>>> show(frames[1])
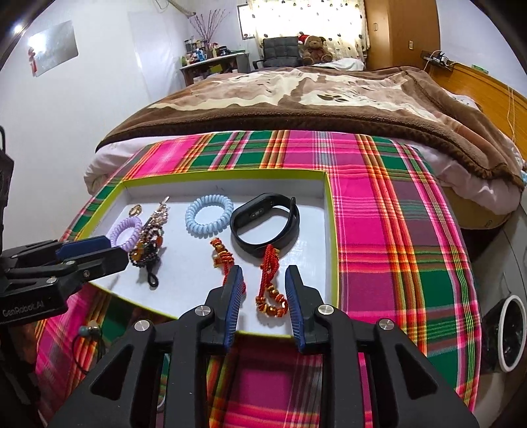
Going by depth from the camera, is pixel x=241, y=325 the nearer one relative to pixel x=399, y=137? Yes
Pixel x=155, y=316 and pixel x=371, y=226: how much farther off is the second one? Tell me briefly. The extra depth of pixel x=371, y=226 over pixel x=155, y=316 is 1.3 in.
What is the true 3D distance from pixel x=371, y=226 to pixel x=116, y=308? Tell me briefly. From pixel x=371, y=226 to pixel x=116, y=308 it is 10.4 in.
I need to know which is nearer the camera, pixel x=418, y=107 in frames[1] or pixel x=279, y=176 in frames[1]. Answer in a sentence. Of pixel x=418, y=107 in frames[1] and pixel x=279, y=176 in frames[1], the shallower in depth is pixel x=279, y=176 in frames[1].
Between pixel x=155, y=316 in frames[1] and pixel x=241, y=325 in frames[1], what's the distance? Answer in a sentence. The segment joining pixel x=155, y=316 in frames[1] and pixel x=241, y=325 in frames[1] has a length of 3.1 in.
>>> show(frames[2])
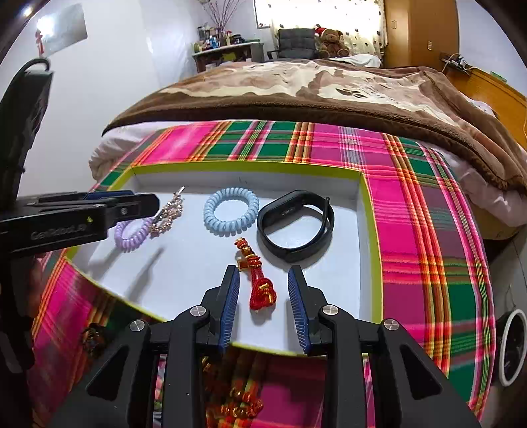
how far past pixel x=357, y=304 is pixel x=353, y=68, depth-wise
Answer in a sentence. Seen from the camera, pixel x=353, y=68 lies further off than pixel x=357, y=304 by about 40.4 in.
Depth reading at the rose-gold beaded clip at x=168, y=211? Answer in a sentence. From the lens, the rose-gold beaded clip at x=168, y=211 is about 7.8 in away.
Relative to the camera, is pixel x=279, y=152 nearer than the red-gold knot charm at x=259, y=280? No
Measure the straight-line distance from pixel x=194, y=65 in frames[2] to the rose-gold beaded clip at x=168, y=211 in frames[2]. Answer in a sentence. The actual distance between pixel x=194, y=65 in frames[2] and the rose-gold beaded clip at x=168, y=211 in frames[2] is close to 98.8 in.
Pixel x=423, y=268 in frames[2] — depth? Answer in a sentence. From the lens, pixel x=423, y=268 in frames[2] is about 5.1 in away.
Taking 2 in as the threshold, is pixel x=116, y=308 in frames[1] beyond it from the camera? Yes
